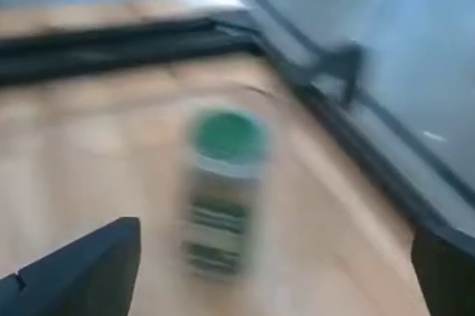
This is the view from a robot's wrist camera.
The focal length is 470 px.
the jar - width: 3.6 centimetres
